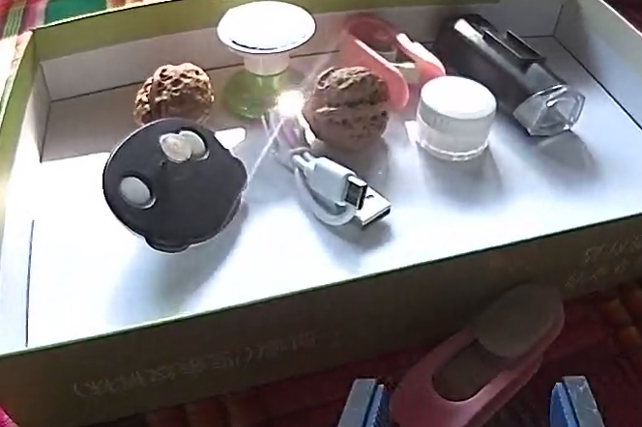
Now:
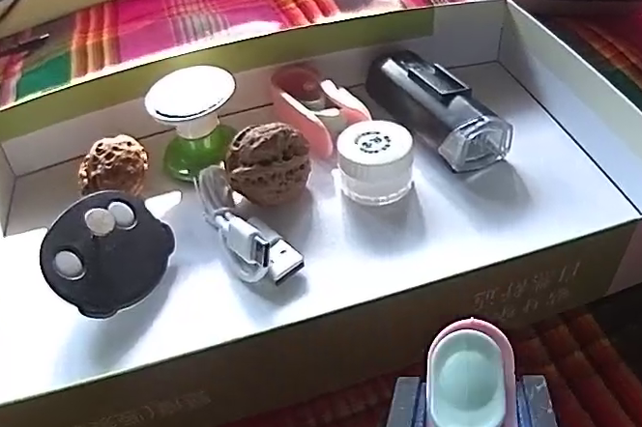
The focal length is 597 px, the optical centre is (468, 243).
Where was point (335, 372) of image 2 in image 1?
[440, 319]
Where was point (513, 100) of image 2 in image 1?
[575, 75]
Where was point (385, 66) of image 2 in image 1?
[457, 26]
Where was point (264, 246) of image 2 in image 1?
[359, 188]
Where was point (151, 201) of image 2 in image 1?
[219, 134]
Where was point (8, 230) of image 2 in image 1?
[45, 155]
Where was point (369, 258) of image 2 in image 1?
[452, 211]
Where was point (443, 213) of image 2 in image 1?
[518, 173]
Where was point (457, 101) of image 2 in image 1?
[534, 68]
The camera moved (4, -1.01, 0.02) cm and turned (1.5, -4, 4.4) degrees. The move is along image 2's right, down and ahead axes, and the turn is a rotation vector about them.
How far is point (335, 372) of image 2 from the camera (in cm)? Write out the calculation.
Match in image 1: (440, 319)
Lens distortion: small
With the camera's turn undone = (440, 319) rotated by (-1.5, 4, -4.4) degrees = (488, 335)
Disparity in x = 488 - 335 = 153 px
Pixels from centre = 488 - 468 = 20 px
Depth = (focal length * move right - pixels from centre * move ahead) / disparity = (597 * 4 - 20 * 0.02) / 153 = (2388 - 0.4) / 153 = 2387.6 / 153 = 15.6 cm
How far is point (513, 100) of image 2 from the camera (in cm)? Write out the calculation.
Match in image 1: (575, 75)
Lens distortion: too large to triangulate
Depth by eye ≈ 26.1 cm
